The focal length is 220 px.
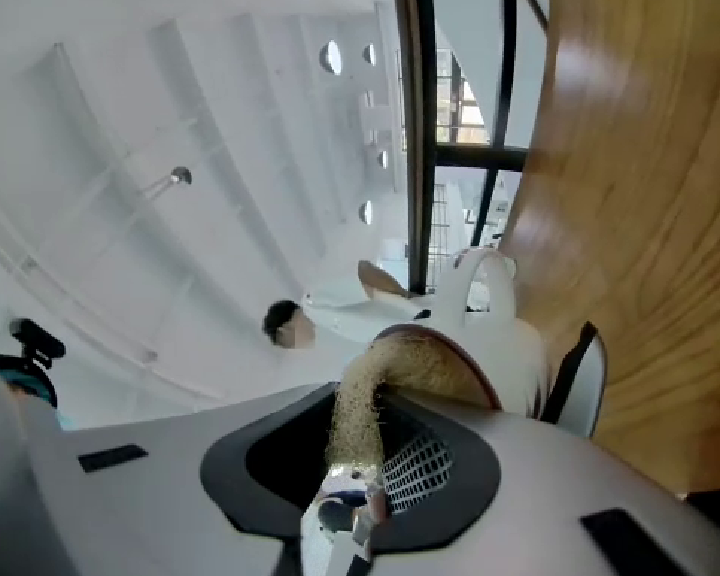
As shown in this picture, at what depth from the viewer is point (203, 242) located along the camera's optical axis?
247.4cm

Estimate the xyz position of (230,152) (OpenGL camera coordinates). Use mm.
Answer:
(-1784, 1822, -2527)

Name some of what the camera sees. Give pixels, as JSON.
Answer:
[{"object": "tan scrubber", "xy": [388, 373]}]

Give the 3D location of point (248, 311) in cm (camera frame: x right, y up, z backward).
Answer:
(-172.6, -37.3, -329.4)

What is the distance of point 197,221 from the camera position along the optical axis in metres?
2.347

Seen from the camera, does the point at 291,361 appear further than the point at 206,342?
Yes

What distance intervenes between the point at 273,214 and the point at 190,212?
143.0cm

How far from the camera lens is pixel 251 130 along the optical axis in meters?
2.687

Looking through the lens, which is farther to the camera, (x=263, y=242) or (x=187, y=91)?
(x=263, y=242)

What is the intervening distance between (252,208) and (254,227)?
0.972 ft

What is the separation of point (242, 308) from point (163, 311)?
118.3 cm

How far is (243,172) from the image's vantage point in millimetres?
2799

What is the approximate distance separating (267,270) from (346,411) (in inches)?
150.19

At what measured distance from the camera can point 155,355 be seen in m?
2.018

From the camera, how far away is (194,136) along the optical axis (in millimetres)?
2021

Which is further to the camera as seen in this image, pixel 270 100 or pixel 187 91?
pixel 270 100

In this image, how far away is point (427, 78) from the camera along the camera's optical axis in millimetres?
367

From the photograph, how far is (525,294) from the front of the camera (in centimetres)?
43.7
